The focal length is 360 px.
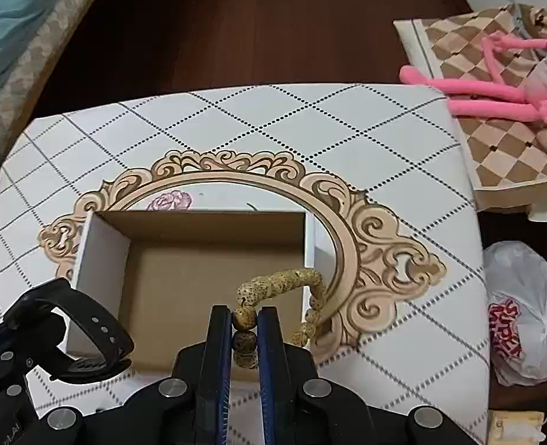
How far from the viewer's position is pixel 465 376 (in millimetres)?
249

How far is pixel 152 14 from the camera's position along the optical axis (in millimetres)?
1187

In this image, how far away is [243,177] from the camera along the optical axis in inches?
13.48

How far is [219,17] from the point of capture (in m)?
1.119

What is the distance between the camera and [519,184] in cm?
53.4

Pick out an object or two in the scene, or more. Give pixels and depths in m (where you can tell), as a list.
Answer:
- white plastic bag (527, 313): 0.496 m
- table (392, 132): 0.342 m
- pink plush toy (533, 73): 0.528 m
- watch (94, 325): 0.142 m
- tan beaded bracelet (281, 284)

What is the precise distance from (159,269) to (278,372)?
246 mm

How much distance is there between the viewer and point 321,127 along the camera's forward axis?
1.158ft

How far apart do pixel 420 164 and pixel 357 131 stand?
0.235 ft

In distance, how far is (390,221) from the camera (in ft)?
1.012

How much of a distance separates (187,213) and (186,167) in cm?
10.8

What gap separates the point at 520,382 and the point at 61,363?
769 millimetres

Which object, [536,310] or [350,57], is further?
[350,57]

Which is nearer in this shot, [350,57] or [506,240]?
[506,240]

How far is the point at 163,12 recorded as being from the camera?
3.880 feet

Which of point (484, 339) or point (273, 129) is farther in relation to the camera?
point (273, 129)

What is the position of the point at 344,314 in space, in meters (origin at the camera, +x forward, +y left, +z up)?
(0.284, -0.058, -0.074)

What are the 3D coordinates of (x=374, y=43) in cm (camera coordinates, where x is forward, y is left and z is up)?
(99.4, -32.4, 55.4)
